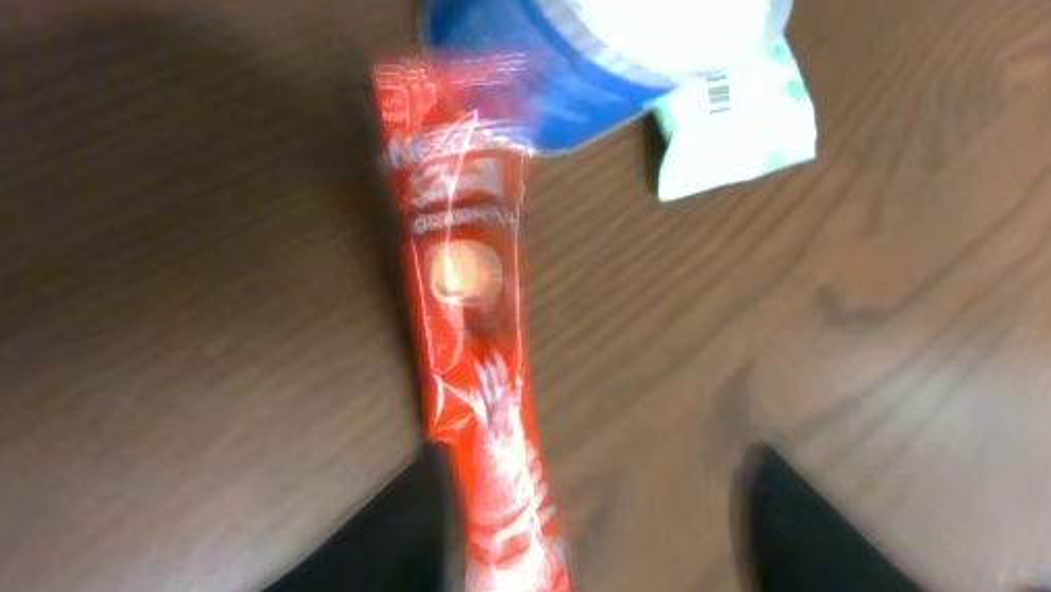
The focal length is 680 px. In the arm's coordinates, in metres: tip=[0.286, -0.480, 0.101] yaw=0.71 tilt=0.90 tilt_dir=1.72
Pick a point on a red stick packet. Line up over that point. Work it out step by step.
Red stick packet: pixel (451, 113)
Going straight down, the gripper lands at: (380, 452)
Error right in the picture ≈ -0.006 m (measured parallel to the ground, though from here the point appears right of the landing spot)
Error up in the picture ≈ 0.076 m
Picture right, in the arm's axes = (cos(yaw), sin(yaw)) = (cos(0.71), sin(0.71)) = (0.758, 0.652)
Picture up, in the arm's axes = (-sin(yaw), cos(yaw)) = (-0.652, 0.758)
Move = error right × picture right + error up × picture up = -0.006 × (0.758, 0.652) + 0.076 × (-0.652, 0.758) = (-0.054, 0.054) m
Goal = tip + move = (0.286, -0.480) + (-0.054, 0.054) = (0.232, -0.426) m
Distance to move = √((-0.054)² + 0.054²) = 0.076 m
Lined up already (within 0.02 m)? 0.076 ≥ 0.02, so no
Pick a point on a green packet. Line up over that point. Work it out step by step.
Green packet: pixel (736, 117)
Going straight down, the gripper lands at: (380, 452)
Error right in the picture ≈ 0.110 m
Error up in the picture ≈ 0.115 m
Picture right, in the arm's axes = (cos(yaw), sin(yaw)) = (cos(0.71), sin(0.71)) = (0.758, 0.652)
Picture up, in the arm's axes = (-sin(yaw), cos(yaw)) = (-0.652, 0.758)
Move = error right × picture right + error up × picture up = 0.110 × (0.758, 0.652) + 0.115 × (-0.652, 0.758) = (0.008, 0.159) m
Goal = tip + move = (0.286, -0.480) + (0.008, 0.159) = (0.294, -0.321) m
Distance to move = √(0.008² + 0.159²) = 0.159 m
Lined up already (within 0.02 m)? 0.159 ≥ 0.02, so no
